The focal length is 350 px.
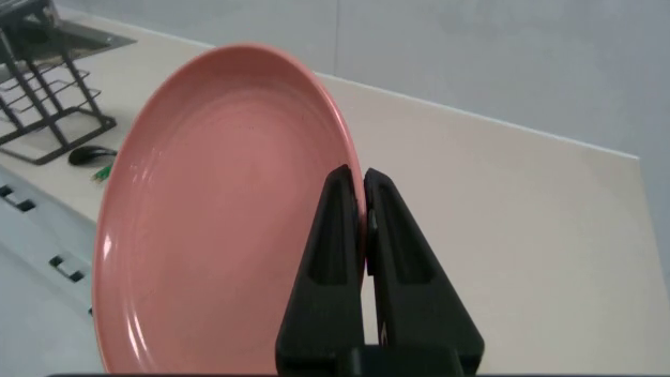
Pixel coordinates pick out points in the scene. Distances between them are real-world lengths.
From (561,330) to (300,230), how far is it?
0.34 m

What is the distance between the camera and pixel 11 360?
104.7 cm

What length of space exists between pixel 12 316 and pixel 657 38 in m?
1.78

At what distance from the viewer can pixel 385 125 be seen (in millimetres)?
645

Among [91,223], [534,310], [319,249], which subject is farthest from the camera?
[91,223]

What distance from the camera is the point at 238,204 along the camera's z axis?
16.5 cm

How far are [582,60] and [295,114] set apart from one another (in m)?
0.64

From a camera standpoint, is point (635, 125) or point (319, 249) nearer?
point (319, 249)

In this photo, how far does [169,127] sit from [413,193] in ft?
1.24

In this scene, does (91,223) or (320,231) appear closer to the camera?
(320,231)

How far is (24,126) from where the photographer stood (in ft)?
1.96

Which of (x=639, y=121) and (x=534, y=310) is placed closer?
(x=534, y=310)

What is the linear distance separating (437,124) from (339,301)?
2.071 ft

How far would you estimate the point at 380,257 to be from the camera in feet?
0.29

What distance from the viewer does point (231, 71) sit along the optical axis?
0.523 ft

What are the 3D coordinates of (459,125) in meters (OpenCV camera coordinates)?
(0.233, -0.117, 0.656)

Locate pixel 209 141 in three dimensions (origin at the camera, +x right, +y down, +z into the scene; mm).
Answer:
(-64, -23, 176)

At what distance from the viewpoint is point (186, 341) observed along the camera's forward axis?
0.17 metres

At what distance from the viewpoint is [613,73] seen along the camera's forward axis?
0.57 meters

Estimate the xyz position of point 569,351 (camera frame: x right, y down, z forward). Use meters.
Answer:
(0.225, 0.157, 0.332)

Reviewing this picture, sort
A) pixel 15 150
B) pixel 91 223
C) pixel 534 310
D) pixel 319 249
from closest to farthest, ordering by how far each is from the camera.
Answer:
pixel 319 249 < pixel 534 310 < pixel 91 223 < pixel 15 150

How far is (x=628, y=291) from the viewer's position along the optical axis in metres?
0.39

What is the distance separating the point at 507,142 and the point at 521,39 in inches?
7.13
